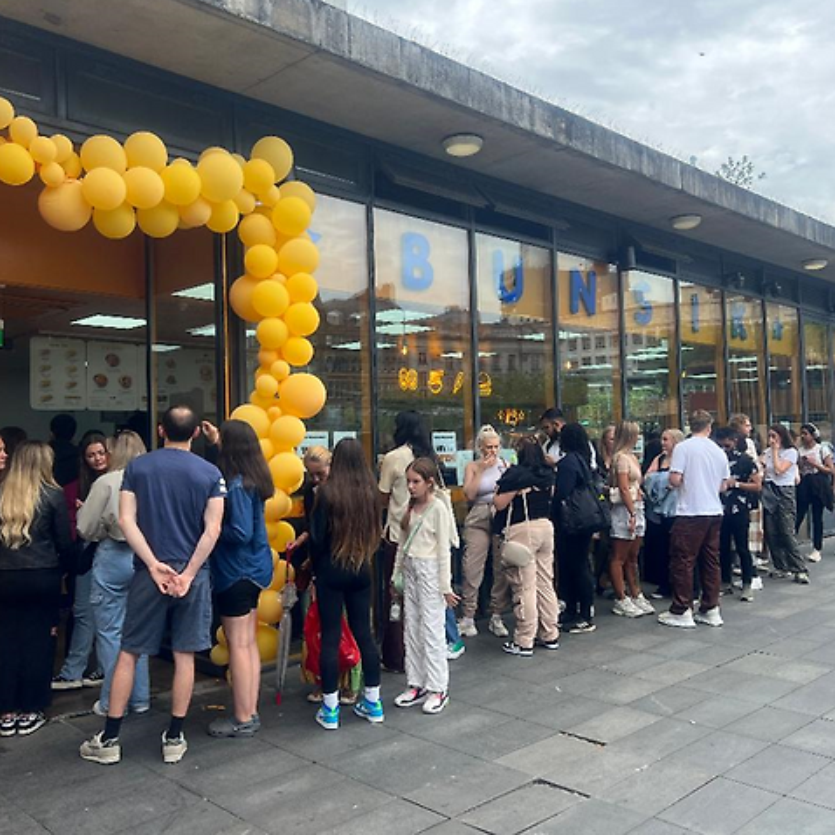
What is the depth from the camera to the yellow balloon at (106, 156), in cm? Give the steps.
Edges: (79, 154), (125, 154)
Real size across the line of sight ≈ 25.4 cm
Size in pixels = 125 − 79 = 46 px
Focal length ≈ 850 px
Depth = focal length × real size / size in pixels = 850 × 25.4 / 46 = 469.3 cm
